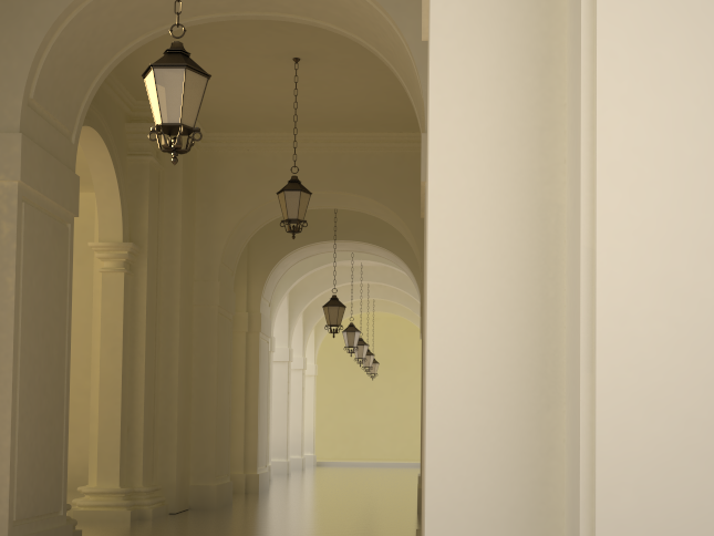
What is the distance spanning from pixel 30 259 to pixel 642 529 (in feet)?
23.1

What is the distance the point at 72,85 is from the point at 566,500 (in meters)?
7.64

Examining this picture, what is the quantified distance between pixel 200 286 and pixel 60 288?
7484 mm

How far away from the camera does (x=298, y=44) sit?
1359cm

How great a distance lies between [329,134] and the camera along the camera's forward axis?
17358mm

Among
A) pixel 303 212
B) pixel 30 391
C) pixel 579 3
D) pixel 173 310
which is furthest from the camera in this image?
pixel 173 310

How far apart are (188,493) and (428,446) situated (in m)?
13.6

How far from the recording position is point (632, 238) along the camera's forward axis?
11.4ft

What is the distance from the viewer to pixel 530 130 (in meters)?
3.98

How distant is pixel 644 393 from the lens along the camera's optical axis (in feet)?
11.1

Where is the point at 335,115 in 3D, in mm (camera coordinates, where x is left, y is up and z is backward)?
(341, 2481, -16467)

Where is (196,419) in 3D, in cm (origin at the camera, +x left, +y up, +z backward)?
(281, -265, -1688)

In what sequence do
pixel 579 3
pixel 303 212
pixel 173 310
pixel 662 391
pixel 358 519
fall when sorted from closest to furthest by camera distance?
1. pixel 662 391
2. pixel 579 3
3. pixel 303 212
4. pixel 358 519
5. pixel 173 310

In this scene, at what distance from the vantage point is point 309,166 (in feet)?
57.4

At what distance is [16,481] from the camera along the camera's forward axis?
28.0ft

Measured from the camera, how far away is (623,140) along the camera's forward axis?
3543mm

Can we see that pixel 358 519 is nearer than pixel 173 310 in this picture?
Yes

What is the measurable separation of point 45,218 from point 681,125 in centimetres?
720

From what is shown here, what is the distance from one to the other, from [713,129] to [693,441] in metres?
1.12

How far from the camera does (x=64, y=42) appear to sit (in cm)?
938

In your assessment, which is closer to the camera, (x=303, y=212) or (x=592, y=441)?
(x=592, y=441)

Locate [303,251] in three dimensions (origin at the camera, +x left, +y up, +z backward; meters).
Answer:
(1.21, 0.34, -22.42)

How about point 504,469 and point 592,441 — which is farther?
point 504,469
